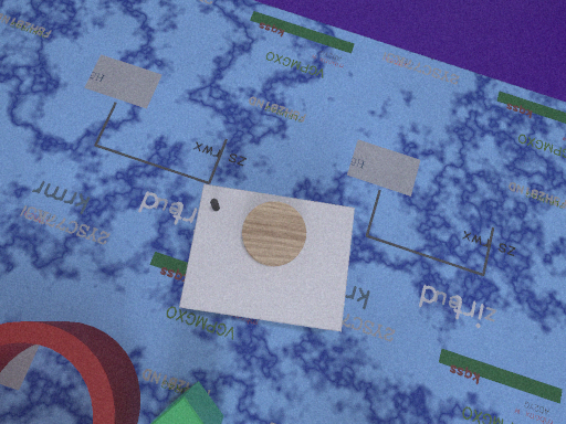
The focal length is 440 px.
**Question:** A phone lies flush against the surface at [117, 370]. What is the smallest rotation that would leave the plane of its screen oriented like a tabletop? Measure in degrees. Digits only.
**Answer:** 90

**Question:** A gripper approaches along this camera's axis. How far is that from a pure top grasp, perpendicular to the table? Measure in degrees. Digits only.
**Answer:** 14

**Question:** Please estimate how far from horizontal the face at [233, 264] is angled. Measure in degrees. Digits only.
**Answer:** 0

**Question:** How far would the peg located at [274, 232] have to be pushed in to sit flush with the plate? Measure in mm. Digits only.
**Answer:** 8

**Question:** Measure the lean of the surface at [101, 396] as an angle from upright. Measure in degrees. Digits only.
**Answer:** 90

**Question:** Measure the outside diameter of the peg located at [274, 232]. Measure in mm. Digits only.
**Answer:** 34

